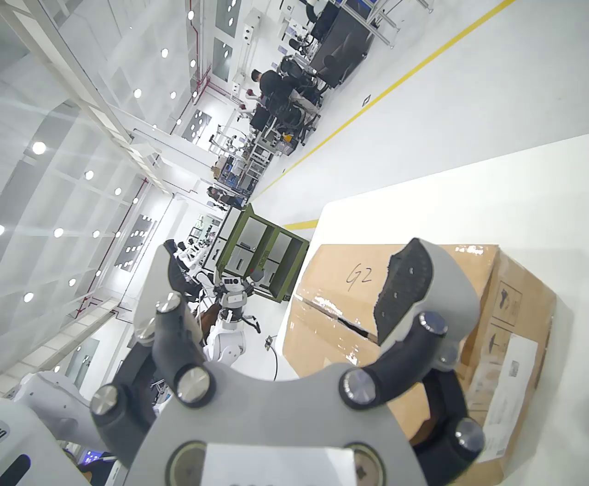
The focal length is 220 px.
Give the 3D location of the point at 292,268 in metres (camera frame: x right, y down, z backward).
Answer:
(0.034, 0.291, -2.025)

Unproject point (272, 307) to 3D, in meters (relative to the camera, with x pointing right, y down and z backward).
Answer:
(-0.176, 0.772, -2.419)

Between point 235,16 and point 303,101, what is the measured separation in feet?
10.35

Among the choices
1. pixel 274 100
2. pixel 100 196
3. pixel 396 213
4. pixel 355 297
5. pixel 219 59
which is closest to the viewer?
pixel 355 297

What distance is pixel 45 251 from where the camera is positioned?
373.0 centimetres

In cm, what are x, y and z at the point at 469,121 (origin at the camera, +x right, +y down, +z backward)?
(111.1, -70.7, -125.6)

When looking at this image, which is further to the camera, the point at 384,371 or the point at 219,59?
the point at 219,59

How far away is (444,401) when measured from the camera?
0.07 m

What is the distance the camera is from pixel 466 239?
14.43 inches

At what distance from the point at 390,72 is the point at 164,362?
10.764 feet

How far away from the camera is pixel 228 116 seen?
6.06m

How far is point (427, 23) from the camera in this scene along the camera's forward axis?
2.10 m

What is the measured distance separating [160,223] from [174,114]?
2.95 meters

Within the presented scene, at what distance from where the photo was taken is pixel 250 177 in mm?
6007

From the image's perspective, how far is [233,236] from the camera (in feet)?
6.32

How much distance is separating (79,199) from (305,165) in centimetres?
444.7

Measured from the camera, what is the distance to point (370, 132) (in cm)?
232.8

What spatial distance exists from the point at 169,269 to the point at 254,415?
2.89 inches

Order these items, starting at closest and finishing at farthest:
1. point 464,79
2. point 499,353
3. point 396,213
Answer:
point 499,353 < point 396,213 < point 464,79

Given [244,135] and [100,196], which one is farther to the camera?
[244,135]

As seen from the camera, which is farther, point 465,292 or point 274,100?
point 274,100

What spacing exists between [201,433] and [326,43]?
4.55 m

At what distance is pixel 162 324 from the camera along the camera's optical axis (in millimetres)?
75
